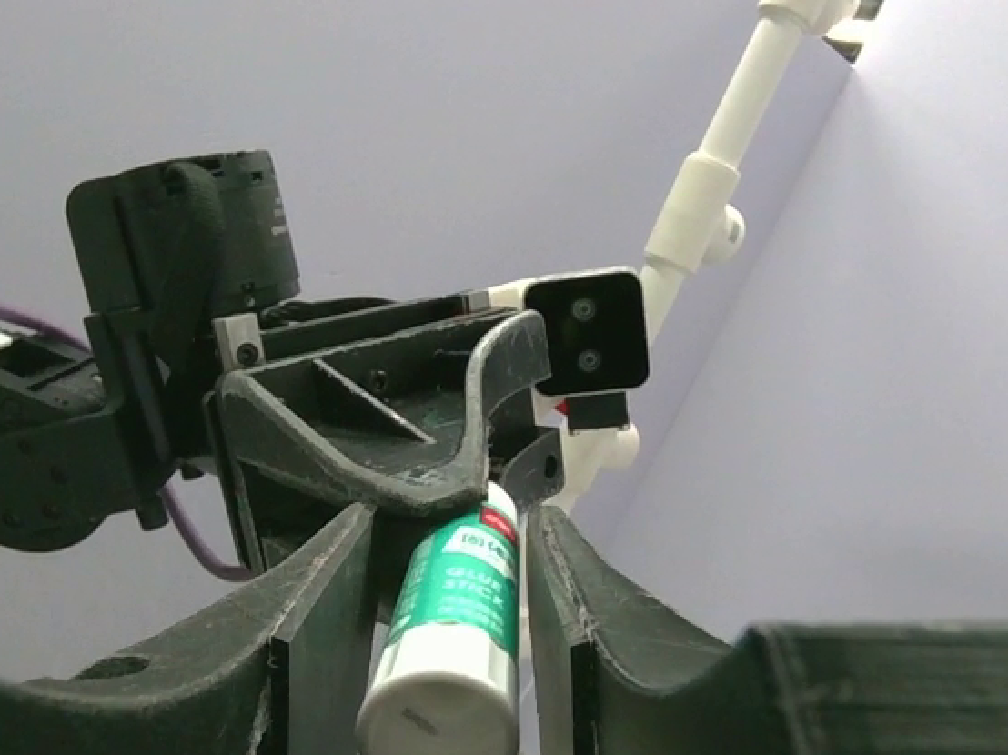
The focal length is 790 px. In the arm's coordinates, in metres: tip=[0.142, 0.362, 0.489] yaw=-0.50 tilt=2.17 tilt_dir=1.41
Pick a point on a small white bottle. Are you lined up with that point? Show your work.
Small white bottle: at (435, 728)
Going straight down, the gripper lands at: (455, 524)
Gap right in the image ≈ 0.002 m
Gap up in the image ≈ -0.062 m
Image right, in the arm's axes = (cos(yaw), sin(yaw)) = (cos(-0.50), sin(-0.50)) = (0.878, -0.479)
Image up, in the arm's axes = (-sin(yaw), cos(yaw)) = (0.479, 0.878)
Move = gap right × image right + gap up × image up = 0.002 × (0.878, -0.479) + (-0.062) × (0.479, 0.878) = (-0.028, -0.055) m
New position = tip + move = (0.142, 0.362) + (-0.028, -0.055) = (0.114, 0.307) m
Length of the move = √((-0.028)² + (-0.055)²) = 0.062 m
Lined up (within 0.02 m)? 0.062 ≥ 0.02, so no
